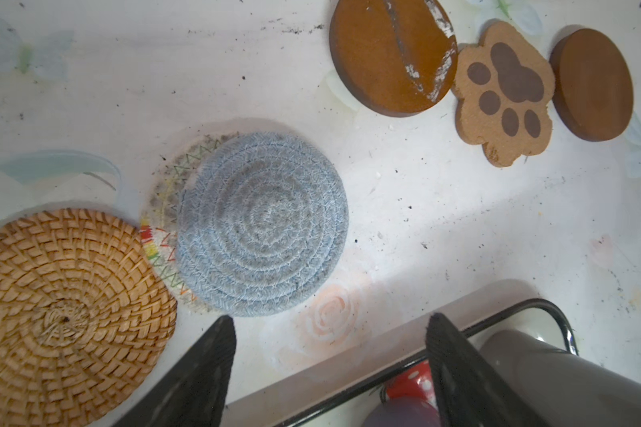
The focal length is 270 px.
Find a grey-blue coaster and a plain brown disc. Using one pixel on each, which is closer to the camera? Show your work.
Grey-blue coaster: pixel (262, 223), depth ≈ 16.9 cm
Plain brown disc: pixel (591, 84), depth ≈ 27.5 cm
Compare the depths: 16.9 < 27.5
Closer: grey-blue coaster
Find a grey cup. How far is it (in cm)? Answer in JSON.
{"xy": [582, 379], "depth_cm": 16.8}
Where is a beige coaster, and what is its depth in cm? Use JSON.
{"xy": [162, 205], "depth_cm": 15.6}
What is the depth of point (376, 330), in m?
0.20
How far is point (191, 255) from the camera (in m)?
0.15
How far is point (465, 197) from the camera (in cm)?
23.0
